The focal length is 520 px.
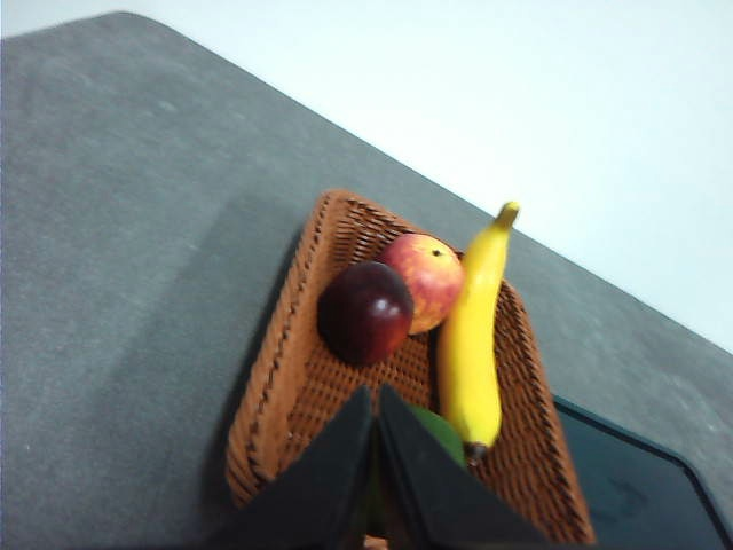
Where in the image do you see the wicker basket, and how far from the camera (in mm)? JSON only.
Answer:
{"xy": [286, 355], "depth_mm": 252}

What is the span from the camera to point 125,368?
27.0cm

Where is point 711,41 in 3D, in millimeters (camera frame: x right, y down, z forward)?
(413, -287, 637)

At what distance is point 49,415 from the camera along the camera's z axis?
23.3 centimetres

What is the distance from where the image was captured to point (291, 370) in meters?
0.28

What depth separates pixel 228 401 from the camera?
28.8 centimetres

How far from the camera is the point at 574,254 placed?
81.0 cm

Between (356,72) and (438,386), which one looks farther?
(356,72)

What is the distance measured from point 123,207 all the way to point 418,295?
21.2 cm

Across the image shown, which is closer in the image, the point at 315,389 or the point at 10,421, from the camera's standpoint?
the point at 10,421

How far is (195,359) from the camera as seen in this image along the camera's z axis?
0.30 m

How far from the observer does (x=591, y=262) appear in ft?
2.68

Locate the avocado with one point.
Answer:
(441, 430)

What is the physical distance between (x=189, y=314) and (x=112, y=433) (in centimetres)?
9.2

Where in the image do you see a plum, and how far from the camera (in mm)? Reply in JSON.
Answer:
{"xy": [364, 312], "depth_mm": 322}

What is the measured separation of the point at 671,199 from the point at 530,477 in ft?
1.97

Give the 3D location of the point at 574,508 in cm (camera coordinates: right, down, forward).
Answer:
(10.7, 12.5, 28.2)

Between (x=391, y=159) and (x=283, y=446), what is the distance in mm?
522

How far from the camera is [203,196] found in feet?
1.38

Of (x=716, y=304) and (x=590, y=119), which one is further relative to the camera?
(x=716, y=304)
